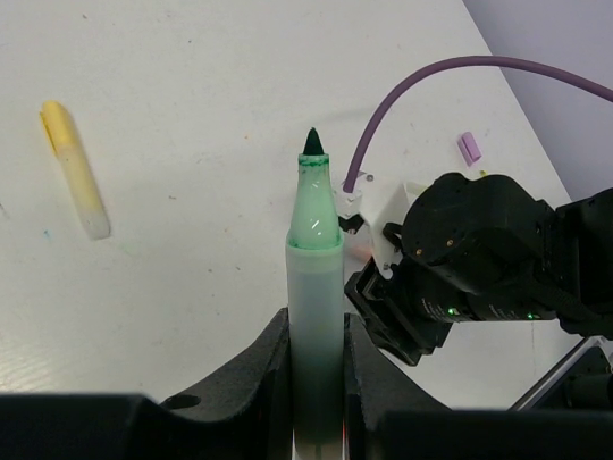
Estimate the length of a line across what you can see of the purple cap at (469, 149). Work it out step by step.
True size ≈ 4.3 cm
Edge pixels: (462, 134), (475, 162)
Apparent size = √((475 - 462)² + (162 - 134)²) = 31 px
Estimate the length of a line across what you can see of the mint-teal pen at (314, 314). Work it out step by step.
True size ≈ 1.4 cm
Edge pixels: (288, 314), (343, 314)
Apparent size = 343 - 288 = 55 px
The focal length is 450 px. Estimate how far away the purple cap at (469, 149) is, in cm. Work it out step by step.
Distance = focal length × true size / apparent size = 450 × 4.3 / 31 = 62.4 cm
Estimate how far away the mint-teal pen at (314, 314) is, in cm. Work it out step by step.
Distance = focal length × true size / apparent size = 450 × 1.4 / 55 = 11.5 cm
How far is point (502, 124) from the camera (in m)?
0.699
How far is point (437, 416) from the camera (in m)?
0.035
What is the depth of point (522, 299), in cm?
27.4
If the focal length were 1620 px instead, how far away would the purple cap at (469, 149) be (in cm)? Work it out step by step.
Distance = focal length × true size / apparent size = 1620 × 4.3 / 31 = 224.7 cm
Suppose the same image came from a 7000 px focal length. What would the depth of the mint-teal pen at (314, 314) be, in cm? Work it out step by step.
Distance = focal length × true size / apparent size = 7000 × 1.4 / 55 = 178.2 cm
